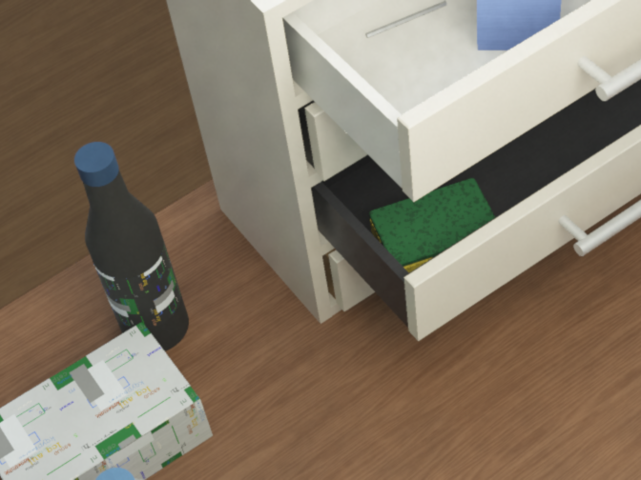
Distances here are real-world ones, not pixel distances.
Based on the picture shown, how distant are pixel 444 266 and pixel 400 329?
19.1 cm

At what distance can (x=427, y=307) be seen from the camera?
98.1 centimetres

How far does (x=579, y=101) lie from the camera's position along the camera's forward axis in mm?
1135

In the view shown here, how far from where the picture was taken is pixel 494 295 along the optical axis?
115.0 centimetres

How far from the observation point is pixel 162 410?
3.414 ft

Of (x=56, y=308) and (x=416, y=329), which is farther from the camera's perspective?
(x=56, y=308)

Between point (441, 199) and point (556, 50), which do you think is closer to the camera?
point (556, 50)

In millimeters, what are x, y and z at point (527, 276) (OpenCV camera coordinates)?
(182, 32, 1159)

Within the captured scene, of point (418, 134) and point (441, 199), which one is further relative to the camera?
point (441, 199)

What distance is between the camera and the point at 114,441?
1.028 m

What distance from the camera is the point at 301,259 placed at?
1092 millimetres

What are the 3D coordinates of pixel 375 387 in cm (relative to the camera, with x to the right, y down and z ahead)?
(4.6, 12.4, 110.7)

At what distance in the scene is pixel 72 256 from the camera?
78.86 inches

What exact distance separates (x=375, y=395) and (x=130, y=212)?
0.848 feet

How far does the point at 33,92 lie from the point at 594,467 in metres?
1.437

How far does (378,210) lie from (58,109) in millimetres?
1254

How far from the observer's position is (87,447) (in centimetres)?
102.8

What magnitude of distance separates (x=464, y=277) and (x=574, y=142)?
0.197 m

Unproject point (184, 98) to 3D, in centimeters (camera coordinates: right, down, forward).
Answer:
(-22.5, -23.4, 217.9)

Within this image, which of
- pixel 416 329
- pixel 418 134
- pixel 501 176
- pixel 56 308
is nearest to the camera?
pixel 418 134

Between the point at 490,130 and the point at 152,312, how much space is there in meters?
0.373

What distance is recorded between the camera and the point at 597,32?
0.861 m

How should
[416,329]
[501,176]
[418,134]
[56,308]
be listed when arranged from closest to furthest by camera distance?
[418,134]
[416,329]
[501,176]
[56,308]
